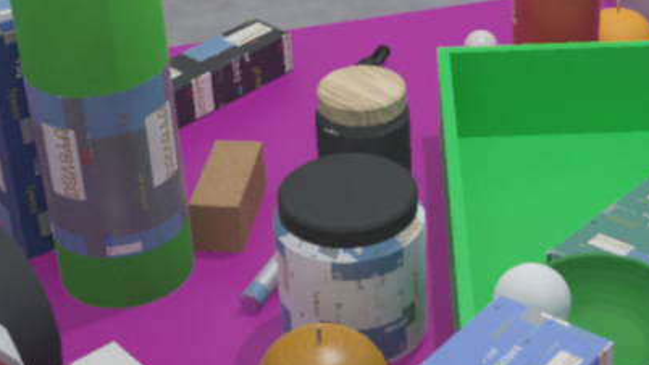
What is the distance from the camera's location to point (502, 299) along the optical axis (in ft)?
2.163

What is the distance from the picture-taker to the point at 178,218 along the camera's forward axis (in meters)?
0.935

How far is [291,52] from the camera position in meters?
1.184

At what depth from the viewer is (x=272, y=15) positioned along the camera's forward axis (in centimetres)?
273.1

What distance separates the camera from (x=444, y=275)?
3.118 ft

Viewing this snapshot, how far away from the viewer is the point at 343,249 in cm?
82.7

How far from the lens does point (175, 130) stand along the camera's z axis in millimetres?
913

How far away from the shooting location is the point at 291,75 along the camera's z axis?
1.188 metres
